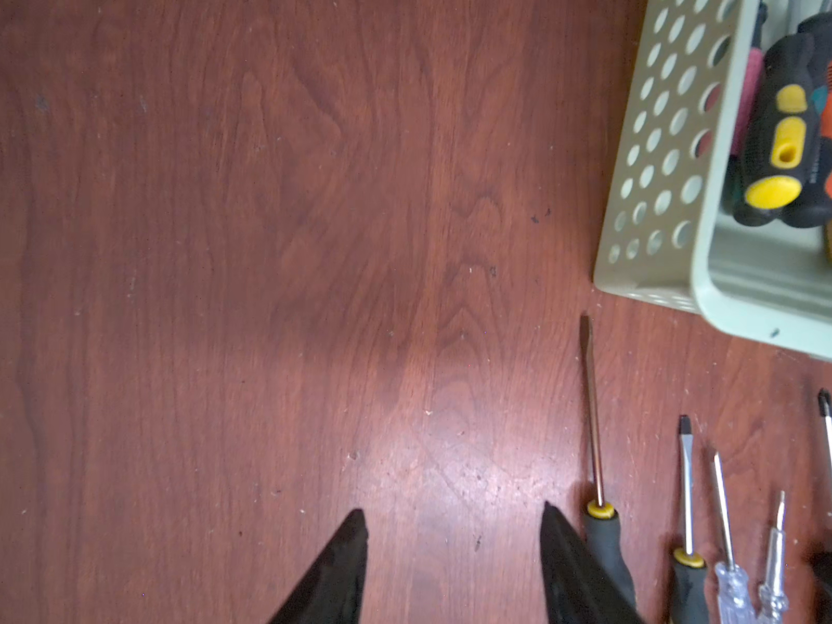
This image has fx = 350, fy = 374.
Question: What left-right and up-down translation of the end effector aligns it with the screwdriver at (601, 518), leaving depth alone?
Answer: Right: 7.8 centimetres / down: 9.1 centimetres

Question: What left-right and up-down translation of the end effector aligns it with the pale green perforated bin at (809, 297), leaving depth alone?
Answer: Right: 20.8 centimetres / up: 0.5 centimetres

Question: How much farther forward along the approach axis is the pale green perforated bin than the fingertips?
Answer: 12.6 centimetres

Question: Depth estimate for the screwdriver at (601, 518), please.
Answer: 19.1 centimetres

